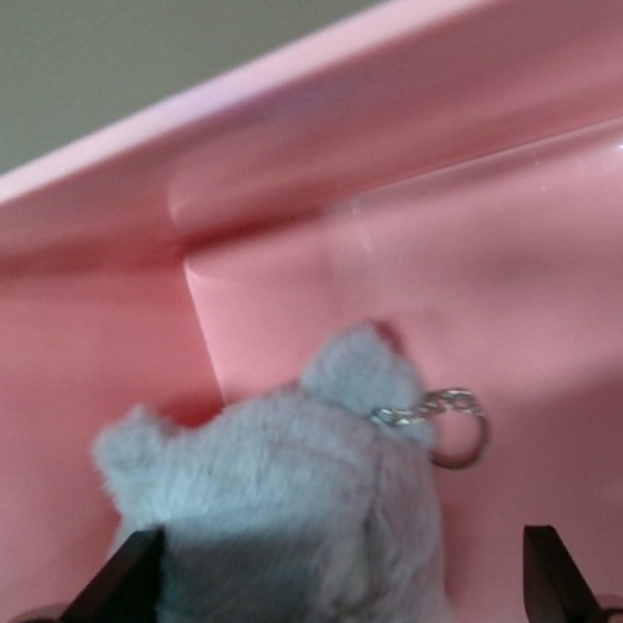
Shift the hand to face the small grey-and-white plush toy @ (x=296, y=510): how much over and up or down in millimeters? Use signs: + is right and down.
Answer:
(-10, -17)
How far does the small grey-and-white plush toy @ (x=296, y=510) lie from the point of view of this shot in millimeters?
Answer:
143
